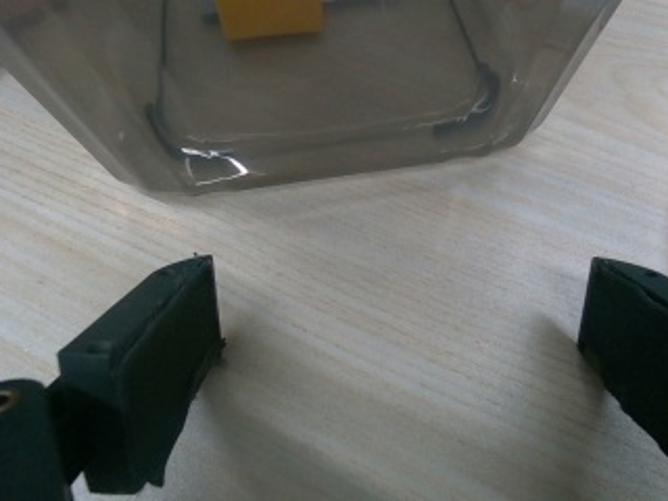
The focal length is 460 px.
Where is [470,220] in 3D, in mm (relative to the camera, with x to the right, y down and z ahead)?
(36, -8, 116)

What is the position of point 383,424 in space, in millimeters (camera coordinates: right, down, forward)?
(10, 36, 94)

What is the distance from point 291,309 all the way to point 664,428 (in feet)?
0.244

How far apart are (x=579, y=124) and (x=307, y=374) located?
0.106 metres

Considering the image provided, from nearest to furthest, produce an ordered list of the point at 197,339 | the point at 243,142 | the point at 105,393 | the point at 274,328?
the point at 105,393 < the point at 197,339 < the point at 274,328 < the point at 243,142

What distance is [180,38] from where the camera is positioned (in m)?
0.145

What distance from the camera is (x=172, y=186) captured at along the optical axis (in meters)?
0.121

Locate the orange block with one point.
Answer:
[266, 19]

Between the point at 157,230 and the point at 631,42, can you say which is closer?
the point at 157,230

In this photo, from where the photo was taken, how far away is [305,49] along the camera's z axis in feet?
0.471

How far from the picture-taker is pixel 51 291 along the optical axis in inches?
4.41

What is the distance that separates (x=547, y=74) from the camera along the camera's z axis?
13.8 cm

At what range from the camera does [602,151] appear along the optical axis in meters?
0.125

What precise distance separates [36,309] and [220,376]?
0.048m

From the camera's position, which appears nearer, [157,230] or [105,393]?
[105,393]

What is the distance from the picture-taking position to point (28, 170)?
5.14 inches

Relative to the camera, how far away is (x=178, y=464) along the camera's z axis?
0.092 m

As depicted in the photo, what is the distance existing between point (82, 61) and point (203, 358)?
0.191 ft
